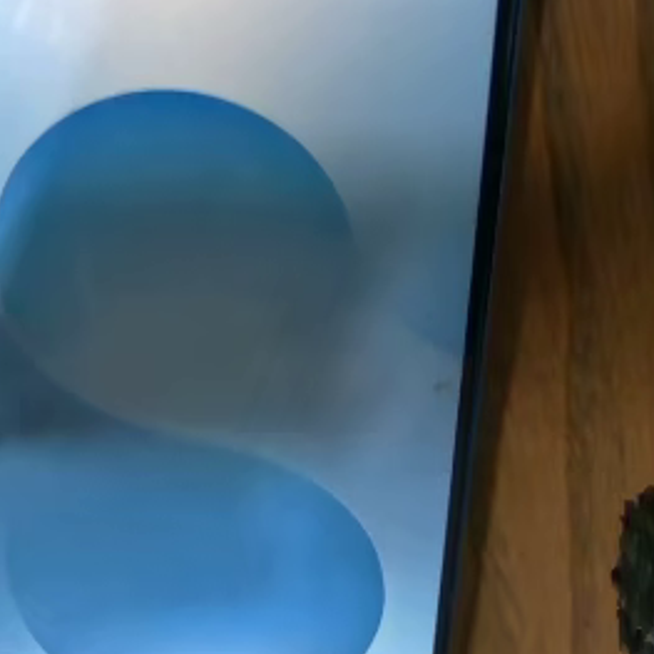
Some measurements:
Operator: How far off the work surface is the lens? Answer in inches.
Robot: 3.8
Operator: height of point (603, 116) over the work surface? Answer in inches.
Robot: 0.0
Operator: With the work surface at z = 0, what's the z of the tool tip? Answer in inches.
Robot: 0.9
